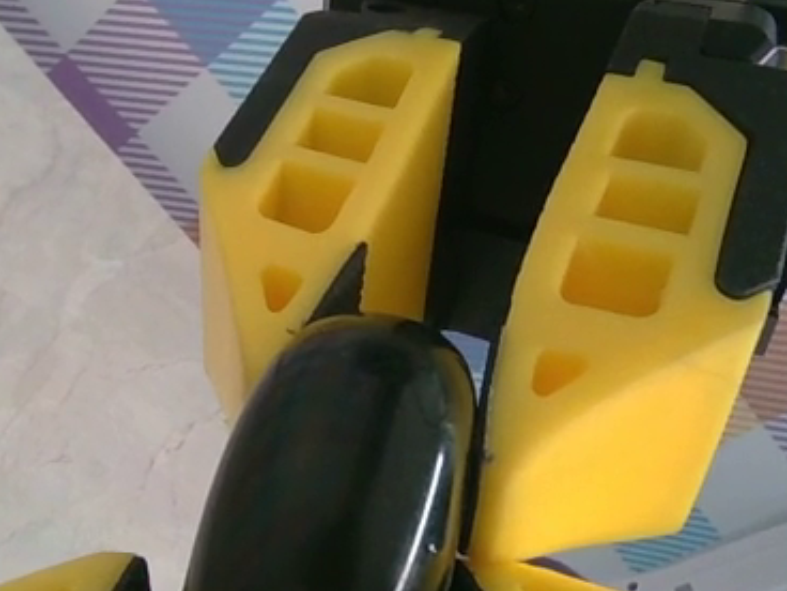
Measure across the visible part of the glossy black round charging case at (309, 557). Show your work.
True span ≈ 2.3 cm
Edges: (198, 534), (447, 587)
Span in the image = √((447 - 198)² + (587 - 534)²) = 255 px
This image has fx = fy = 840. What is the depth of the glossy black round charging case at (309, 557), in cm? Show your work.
Distance from the camera = focal length × true span / span in the image = 840 × 2.3 / 255 = 7.6 cm
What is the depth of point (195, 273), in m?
0.651
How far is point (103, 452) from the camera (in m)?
0.472
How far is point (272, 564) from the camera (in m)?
0.070
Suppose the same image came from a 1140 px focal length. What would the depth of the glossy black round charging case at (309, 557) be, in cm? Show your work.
Distance from the camera = focal length × true span / span in the image = 1140 × 2.3 / 255 = 10.3 cm
